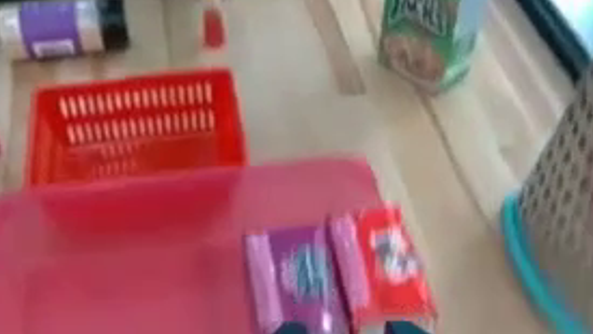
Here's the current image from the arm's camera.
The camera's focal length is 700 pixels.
Operator: Give me the range from the camera to the spot at pixel [205, 7].
Robot: 64.4 centimeters
Operator: Give me the range from the camera to the pink box at [294, 276].
Robot: 33.5 centimeters
Operator: Give me the range from the camera to the red box at [382, 272].
Robot: 33.9 centimeters
Operator: Give me the range from the camera to the spot at pixel [535, 108].
Robot: 61.4 centimeters
Operator: Give me the range from the camera to the spot at pixel [111, 311].
Robot: 46.6 centimeters
Operator: Give me the range from the camera to the spot at pixel [93, 3].
Robot: 64.2 centimeters
Operator: Distance of the spot at pixel [136, 259] from the lens?
Robot: 49.7 centimeters
